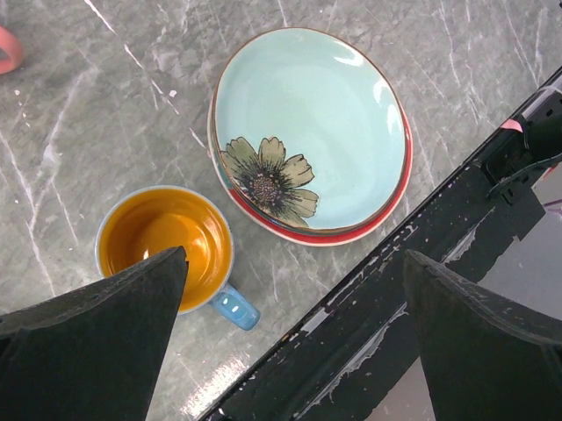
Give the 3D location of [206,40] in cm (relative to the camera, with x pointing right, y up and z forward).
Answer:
(-7.6, 17.5, 39.7)

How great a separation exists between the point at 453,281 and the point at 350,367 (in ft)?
1.04

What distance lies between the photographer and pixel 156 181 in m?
0.36

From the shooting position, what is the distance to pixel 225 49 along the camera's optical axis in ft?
1.32

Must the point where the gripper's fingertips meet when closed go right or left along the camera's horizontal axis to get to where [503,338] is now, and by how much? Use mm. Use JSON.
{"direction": "right", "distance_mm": 38}

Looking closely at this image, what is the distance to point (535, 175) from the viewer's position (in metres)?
0.49

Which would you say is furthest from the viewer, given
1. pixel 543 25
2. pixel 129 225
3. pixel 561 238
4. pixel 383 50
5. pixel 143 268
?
pixel 543 25

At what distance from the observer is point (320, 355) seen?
15.02 inches

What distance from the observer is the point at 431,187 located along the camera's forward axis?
17.67 inches

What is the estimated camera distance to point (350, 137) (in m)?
0.39

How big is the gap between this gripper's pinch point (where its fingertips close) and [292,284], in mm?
243

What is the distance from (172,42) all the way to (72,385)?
1.222 feet

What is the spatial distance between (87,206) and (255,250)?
155 mm

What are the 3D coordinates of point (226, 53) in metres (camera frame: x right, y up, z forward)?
(-0.056, 0.165, 0.401)

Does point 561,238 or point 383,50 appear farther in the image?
point 561,238

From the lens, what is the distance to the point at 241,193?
1.076 ft

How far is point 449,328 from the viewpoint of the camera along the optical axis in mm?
97

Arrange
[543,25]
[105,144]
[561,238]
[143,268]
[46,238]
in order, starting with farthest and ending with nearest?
1. [543,25]
2. [561,238]
3. [105,144]
4. [46,238]
5. [143,268]

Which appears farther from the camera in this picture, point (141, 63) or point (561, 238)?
point (561, 238)

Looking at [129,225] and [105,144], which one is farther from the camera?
[105,144]

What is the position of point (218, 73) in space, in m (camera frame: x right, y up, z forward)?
(-0.064, 0.141, 0.395)

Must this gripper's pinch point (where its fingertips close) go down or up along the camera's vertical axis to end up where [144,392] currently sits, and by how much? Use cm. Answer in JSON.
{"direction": "down", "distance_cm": 3.7}

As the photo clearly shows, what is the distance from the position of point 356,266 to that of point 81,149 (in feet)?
0.96

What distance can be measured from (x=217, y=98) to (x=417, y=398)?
37.2 cm

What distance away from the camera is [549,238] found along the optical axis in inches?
19.18

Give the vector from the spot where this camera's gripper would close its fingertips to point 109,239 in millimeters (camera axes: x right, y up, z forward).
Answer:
(-112, 0, 96)

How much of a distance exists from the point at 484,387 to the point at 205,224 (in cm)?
21.6
